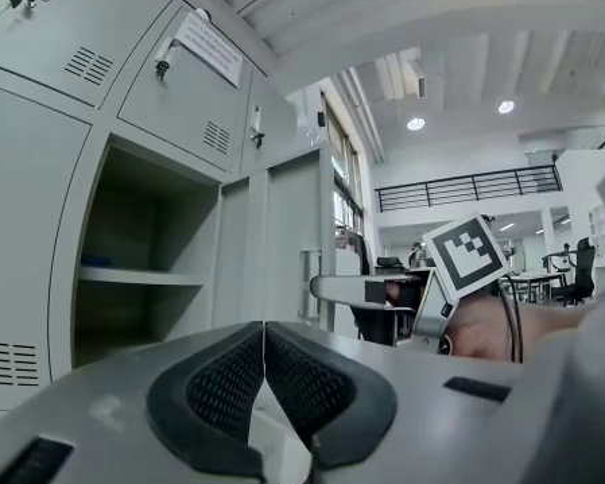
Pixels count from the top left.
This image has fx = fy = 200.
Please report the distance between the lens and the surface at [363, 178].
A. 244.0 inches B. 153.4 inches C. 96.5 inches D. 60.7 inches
A.
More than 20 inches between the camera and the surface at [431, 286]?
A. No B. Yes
A.
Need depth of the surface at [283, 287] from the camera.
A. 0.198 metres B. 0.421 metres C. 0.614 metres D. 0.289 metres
D.
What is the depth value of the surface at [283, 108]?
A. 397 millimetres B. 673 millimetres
B.
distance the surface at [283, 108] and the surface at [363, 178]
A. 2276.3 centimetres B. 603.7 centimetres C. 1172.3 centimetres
B.
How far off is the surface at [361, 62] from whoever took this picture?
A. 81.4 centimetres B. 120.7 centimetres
B.
